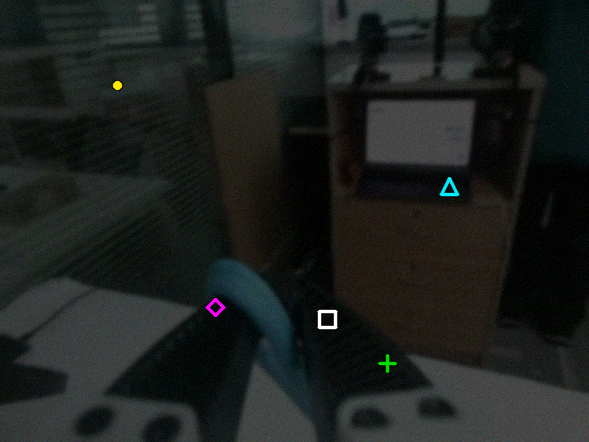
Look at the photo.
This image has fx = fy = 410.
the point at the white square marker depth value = 11.2 centimetres
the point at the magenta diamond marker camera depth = 11.9 centimetres
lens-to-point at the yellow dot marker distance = 94.8 centimetres
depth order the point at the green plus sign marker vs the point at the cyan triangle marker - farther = The point at the cyan triangle marker
